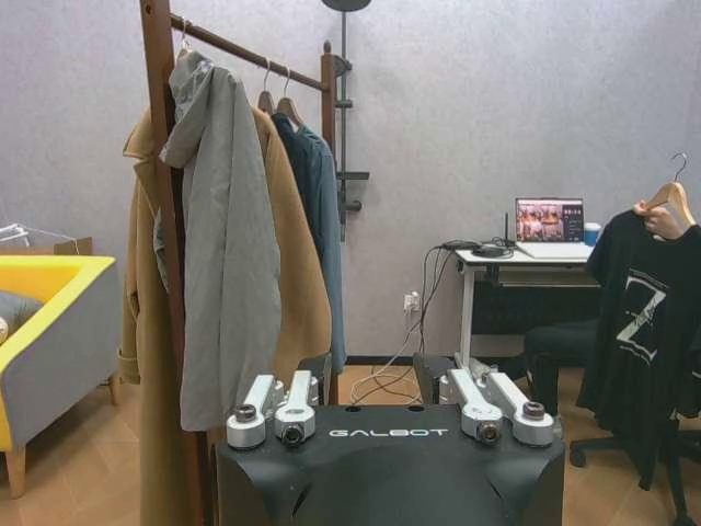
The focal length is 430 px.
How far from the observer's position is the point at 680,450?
163.7 cm

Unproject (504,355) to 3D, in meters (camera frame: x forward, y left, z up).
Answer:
(2.455, -0.867, -0.501)

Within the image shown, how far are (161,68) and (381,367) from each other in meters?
2.046

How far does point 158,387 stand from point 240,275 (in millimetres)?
493

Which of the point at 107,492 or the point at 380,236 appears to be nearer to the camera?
the point at 107,492

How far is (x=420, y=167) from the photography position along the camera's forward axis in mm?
2325

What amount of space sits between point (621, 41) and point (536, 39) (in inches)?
17.03

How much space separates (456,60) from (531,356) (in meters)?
1.524

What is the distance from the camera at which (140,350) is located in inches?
39.84

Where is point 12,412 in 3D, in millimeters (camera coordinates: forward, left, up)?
(1436, 1145, -488)

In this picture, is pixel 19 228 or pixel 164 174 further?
pixel 19 228

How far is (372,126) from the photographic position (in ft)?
7.510

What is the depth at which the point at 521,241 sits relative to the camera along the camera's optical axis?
2.162 m

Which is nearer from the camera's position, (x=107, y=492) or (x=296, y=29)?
(x=107, y=492)

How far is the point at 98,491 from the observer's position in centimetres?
153.5

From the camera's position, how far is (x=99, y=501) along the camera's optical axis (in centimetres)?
148.9

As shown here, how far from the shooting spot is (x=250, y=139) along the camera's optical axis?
27.04 inches

